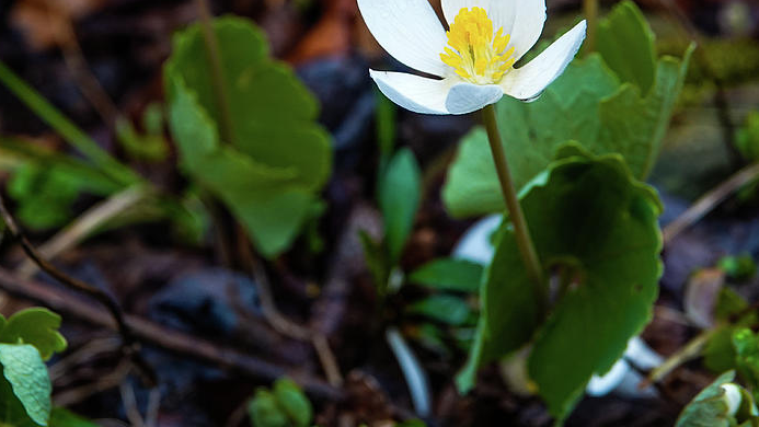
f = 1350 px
Work out how far the white bloodroot flower at [470, 38] is from the large green leaf at [588, 267]. 5 cm.
Tell me how far into the scene the branching twig at [89, 291] sits, measured from the camera. 27 cm.
Camera-to-large green leaf at [588, 267] range? 27 cm.
If I drew a straight line from the spot at pixel [111, 48] to the branching twig at [89, 291], how long would it be? 18 cm.
